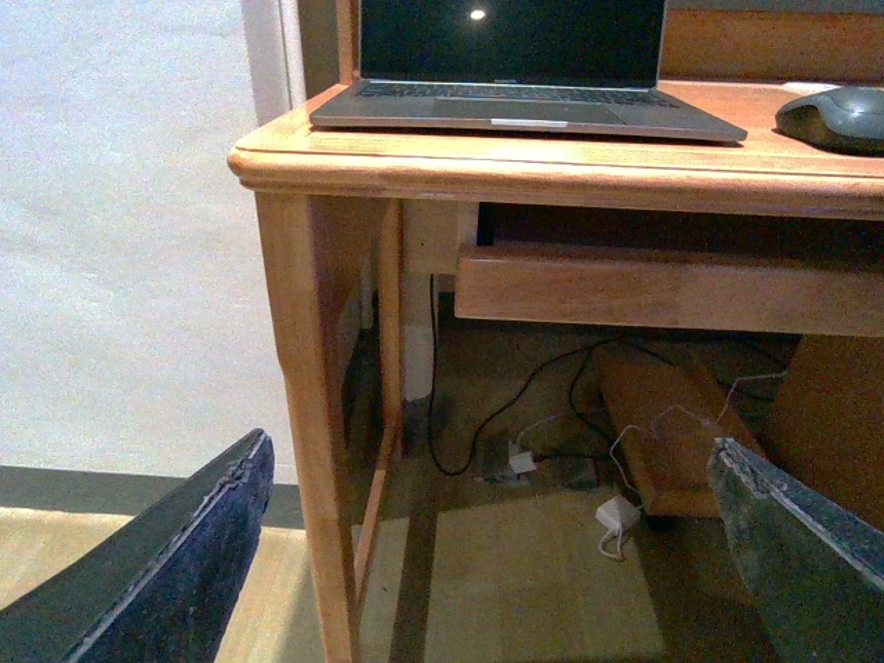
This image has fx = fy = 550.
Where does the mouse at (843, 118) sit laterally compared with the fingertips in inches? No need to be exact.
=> 10 inches to the right.
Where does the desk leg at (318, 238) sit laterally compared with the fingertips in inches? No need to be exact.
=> 4 inches to the left.
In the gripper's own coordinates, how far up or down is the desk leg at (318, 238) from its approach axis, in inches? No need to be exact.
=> 2 inches down.
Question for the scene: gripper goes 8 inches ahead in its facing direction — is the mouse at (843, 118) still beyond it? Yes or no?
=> Yes.
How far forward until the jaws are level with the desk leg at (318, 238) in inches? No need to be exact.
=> 11 inches.
